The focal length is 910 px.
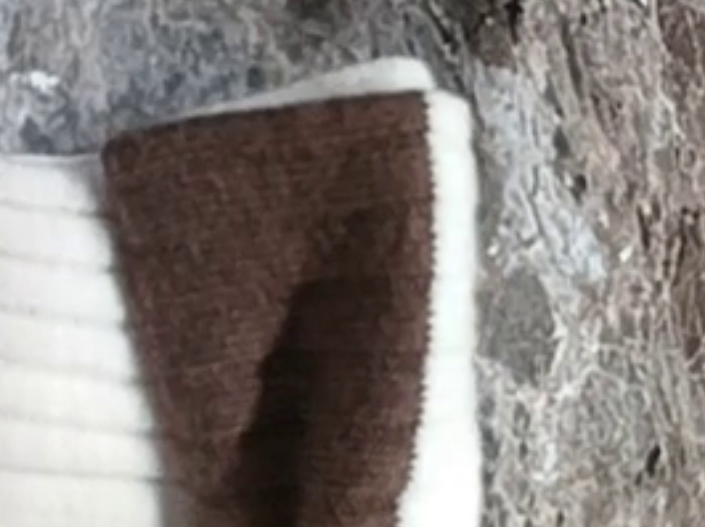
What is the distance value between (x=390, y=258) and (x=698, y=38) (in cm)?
10.4

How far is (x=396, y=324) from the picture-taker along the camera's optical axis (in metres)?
0.086

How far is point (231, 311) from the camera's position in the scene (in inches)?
3.54

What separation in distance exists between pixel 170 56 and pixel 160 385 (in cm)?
3.9

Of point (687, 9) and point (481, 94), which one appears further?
point (687, 9)

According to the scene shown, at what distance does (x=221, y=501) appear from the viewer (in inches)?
3.63

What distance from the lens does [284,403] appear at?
89mm

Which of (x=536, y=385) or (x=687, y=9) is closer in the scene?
(x=536, y=385)

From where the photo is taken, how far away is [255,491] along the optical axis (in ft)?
0.298

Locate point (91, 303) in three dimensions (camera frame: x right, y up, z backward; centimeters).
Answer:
(-2.7, -0.4, -9.1)

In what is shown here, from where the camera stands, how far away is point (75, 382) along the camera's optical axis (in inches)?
3.51

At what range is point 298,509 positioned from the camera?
0.088 metres

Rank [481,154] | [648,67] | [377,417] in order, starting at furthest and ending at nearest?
[648,67] > [481,154] > [377,417]

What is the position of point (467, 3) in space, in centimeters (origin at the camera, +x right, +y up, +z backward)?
(1.7, 3.8, -12.9)

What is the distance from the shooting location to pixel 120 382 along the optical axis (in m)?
0.091

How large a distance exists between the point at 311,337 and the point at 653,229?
8.1 cm

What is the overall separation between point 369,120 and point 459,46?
0.046 meters

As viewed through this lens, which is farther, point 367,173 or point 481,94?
point 481,94

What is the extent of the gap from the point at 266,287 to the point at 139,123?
0.089 ft

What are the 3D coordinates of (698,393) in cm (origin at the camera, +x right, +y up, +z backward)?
(6.0, -2.4, -15.0)

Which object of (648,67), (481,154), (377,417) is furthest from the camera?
(648,67)

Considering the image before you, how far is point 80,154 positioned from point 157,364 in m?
0.025

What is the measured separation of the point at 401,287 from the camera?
8.6 centimetres
